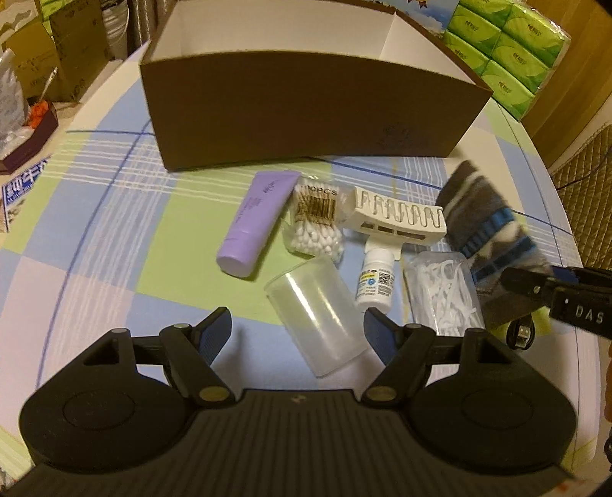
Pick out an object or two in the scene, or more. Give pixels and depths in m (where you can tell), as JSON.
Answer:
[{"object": "table", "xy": [95, 214], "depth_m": 0.219}, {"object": "brown box", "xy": [306, 114], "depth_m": 0.231}, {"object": "clear plastic cup", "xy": [318, 313]}]

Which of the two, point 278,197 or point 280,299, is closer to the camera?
point 280,299

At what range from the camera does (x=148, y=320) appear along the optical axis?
186 mm

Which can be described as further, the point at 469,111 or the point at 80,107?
the point at 80,107

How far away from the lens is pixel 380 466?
0.038 metres

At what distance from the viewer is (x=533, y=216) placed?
31.9 centimetres

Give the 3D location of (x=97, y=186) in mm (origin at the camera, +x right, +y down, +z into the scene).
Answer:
(-205, -58, 233)

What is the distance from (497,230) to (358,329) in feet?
0.452

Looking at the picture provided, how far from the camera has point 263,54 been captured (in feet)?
0.552

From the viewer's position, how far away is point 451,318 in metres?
0.198

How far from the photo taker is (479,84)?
9.51 inches

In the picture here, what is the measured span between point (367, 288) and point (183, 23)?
0.419m

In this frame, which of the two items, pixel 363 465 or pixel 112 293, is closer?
pixel 363 465

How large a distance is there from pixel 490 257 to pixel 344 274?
12.7cm

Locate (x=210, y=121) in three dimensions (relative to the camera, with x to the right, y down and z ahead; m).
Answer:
(-0.073, -0.101, 0.213)

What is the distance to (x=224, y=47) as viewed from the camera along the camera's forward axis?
1.148 feet

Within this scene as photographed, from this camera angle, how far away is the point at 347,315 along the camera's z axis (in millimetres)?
192

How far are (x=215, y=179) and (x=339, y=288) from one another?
0.154 meters
